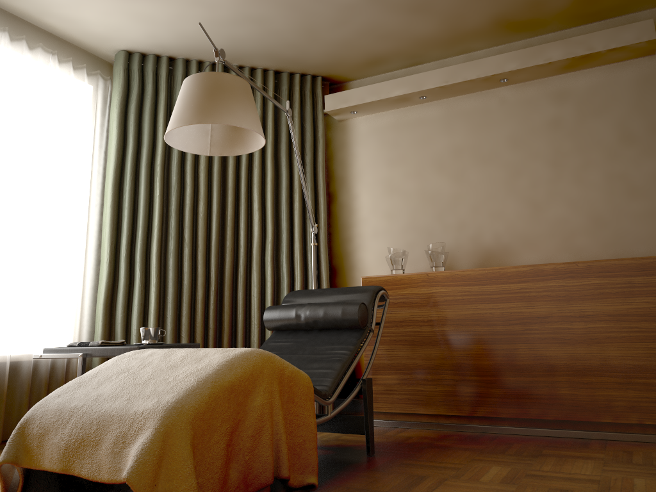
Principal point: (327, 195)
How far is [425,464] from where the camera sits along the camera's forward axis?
7.91 ft

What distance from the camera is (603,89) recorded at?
3579mm

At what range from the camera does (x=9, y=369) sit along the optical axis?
307 cm

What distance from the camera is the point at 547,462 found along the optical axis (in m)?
2.40

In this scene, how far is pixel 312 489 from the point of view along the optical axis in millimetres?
2032

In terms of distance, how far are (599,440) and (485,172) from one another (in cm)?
173

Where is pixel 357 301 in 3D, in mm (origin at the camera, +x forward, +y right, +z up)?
(2945, 152, -553)

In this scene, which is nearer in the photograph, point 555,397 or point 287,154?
point 555,397

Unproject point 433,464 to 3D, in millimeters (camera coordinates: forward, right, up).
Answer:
(2408, 448, -1148)

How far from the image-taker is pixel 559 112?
3676mm

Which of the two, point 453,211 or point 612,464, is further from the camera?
point 453,211

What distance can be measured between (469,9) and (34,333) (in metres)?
3.18

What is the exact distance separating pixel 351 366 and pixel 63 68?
2.62m

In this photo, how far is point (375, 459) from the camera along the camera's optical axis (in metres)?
2.54

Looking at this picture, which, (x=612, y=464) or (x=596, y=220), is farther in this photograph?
(x=596, y=220)

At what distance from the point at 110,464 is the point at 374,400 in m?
2.14

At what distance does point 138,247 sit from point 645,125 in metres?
3.24

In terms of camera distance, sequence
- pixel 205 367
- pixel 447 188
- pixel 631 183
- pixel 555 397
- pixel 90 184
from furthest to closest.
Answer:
pixel 447 188 > pixel 90 184 > pixel 631 183 > pixel 555 397 > pixel 205 367

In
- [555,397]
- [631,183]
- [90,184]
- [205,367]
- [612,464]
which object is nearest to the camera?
[205,367]

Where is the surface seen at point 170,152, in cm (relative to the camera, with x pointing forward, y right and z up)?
(389, -108, 29)

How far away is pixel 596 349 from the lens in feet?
9.59

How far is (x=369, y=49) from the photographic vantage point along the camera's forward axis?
13.0 ft

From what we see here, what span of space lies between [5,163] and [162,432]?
230cm
